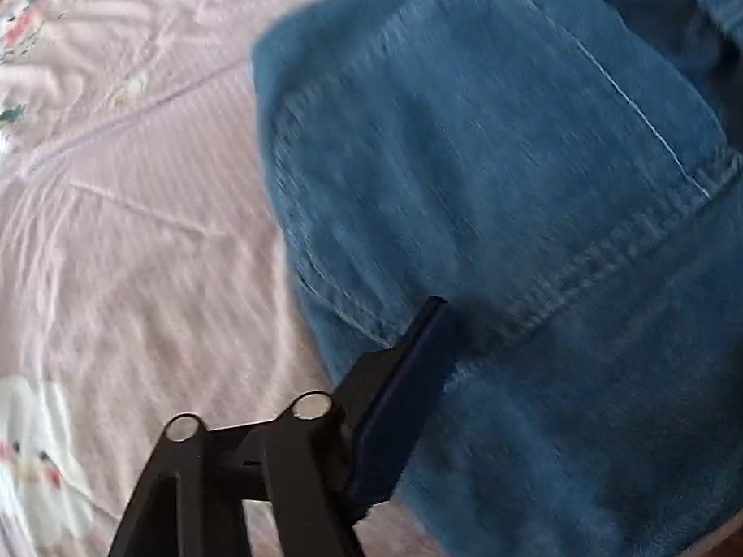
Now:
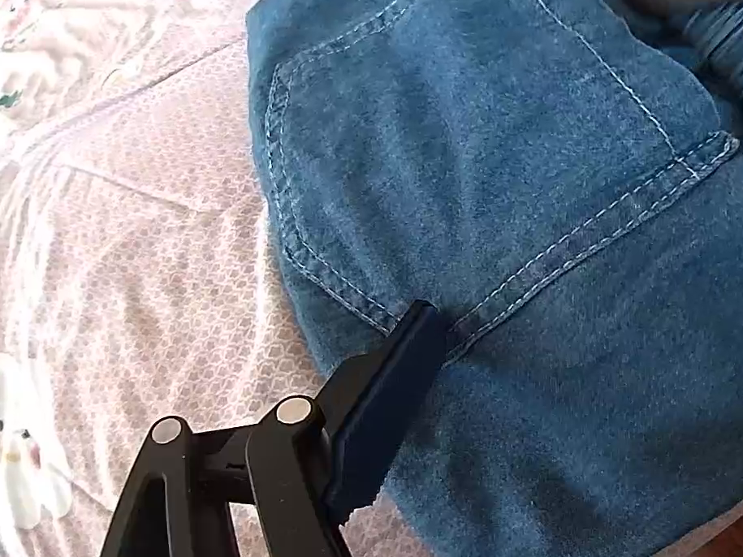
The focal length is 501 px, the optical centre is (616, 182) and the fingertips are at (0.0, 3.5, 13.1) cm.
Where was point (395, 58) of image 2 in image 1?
[401, 84]
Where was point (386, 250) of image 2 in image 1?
[399, 273]
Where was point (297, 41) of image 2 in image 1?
[304, 71]
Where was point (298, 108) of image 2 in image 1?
[307, 137]
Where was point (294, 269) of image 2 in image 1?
[308, 295]
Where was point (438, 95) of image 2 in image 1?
[445, 119]
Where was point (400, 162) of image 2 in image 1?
[409, 187]
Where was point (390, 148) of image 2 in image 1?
[400, 173]
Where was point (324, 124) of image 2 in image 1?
[333, 152]
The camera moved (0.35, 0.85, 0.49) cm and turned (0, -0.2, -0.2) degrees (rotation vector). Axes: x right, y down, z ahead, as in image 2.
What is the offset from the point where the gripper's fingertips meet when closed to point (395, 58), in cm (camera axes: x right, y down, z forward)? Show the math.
Match in image 1: (401, 84)
Lens distortion: too large to triangulate
Depth ≈ 13.0 cm
Right of the camera ≈ -6.3 cm
Down from the camera ≈ -3.5 cm
From the fingertips = (right, down, depth) − fingertips = (-6.3, -3.5, 13.0) − (0.0, 3.5, 13.1) = (-6.3, -7.0, -0.1) cm
Would closing now pinch that exact spot? no
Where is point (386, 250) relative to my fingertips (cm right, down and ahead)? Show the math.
Match in image 1: (399, 273)
Lens distortion: too large to triangulate
Depth ≈ 11.3 cm
Right of the camera ≈ -5.6 cm
Down from the camera ≈ 1.7 cm
From the fingertips = (right, down, depth) − fingertips = (-5.6, 1.7, 11.3) − (0.0, 3.5, 13.1) = (-5.6, -1.8, -1.8) cm
Would closing now pinch that exact spot? no
